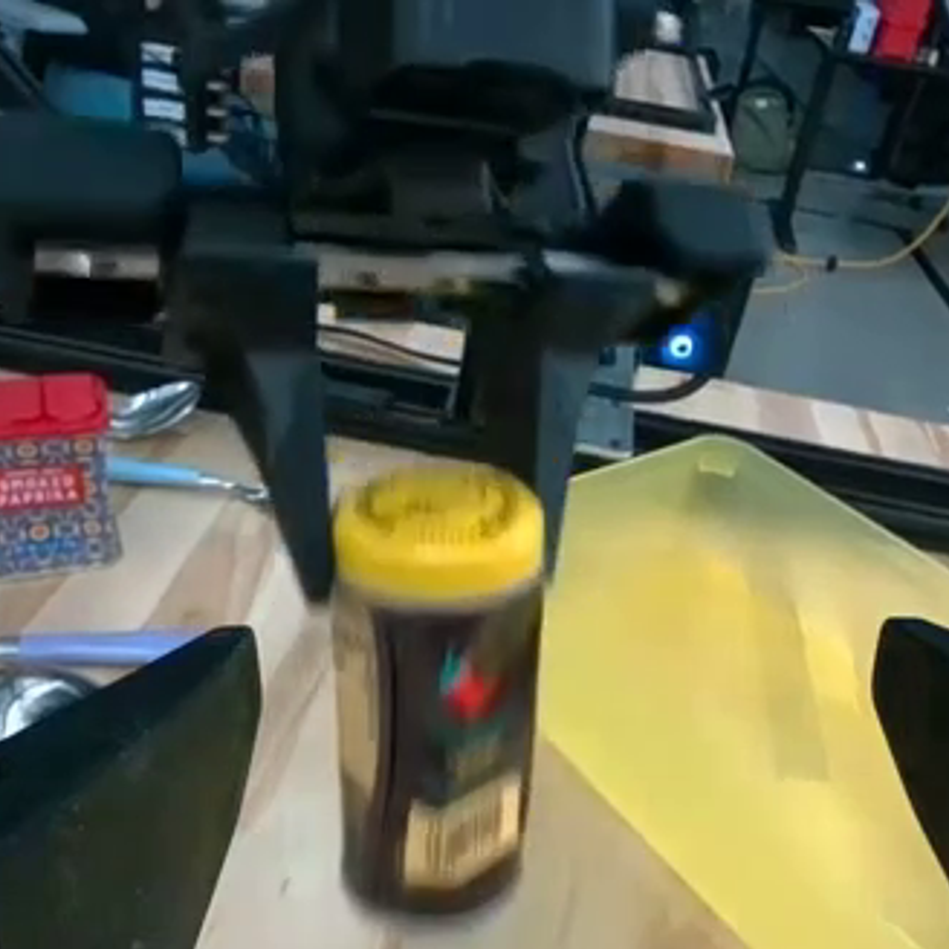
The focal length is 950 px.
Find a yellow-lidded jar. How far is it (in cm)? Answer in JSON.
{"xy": [435, 690], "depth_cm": 20.6}
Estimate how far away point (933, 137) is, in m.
4.400
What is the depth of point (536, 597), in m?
0.211
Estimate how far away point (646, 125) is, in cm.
151.9
